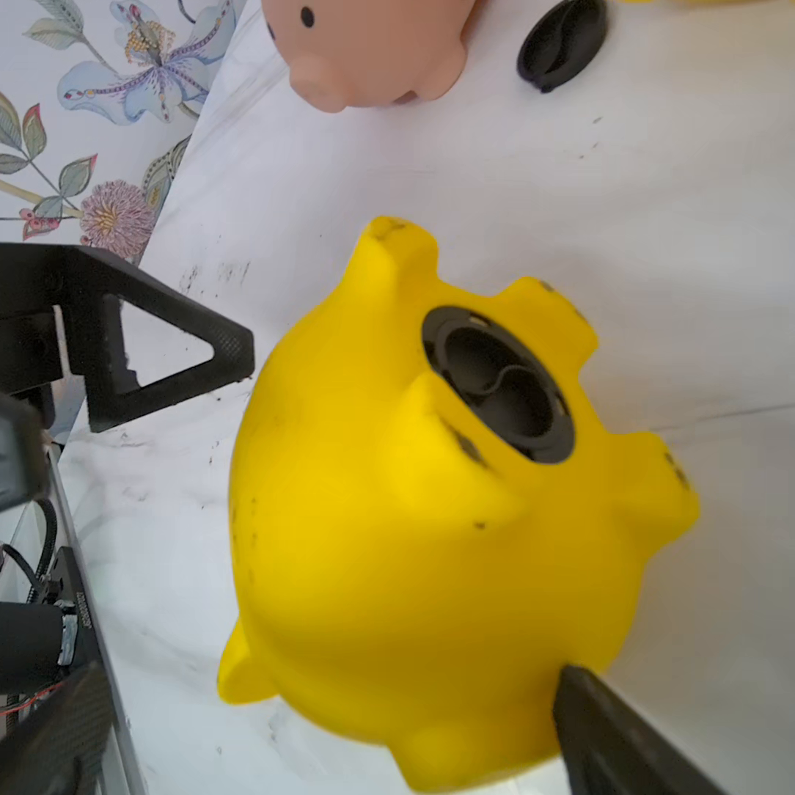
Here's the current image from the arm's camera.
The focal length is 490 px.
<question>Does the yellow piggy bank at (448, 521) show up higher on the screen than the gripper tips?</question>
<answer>Yes.</answer>
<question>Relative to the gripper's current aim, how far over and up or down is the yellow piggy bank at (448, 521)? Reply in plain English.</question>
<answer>2.0 cm to the right and 3.6 cm up in the tool frame.</answer>
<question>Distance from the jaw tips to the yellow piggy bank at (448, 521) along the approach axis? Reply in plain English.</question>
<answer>Approximately 0.6 cm.</answer>
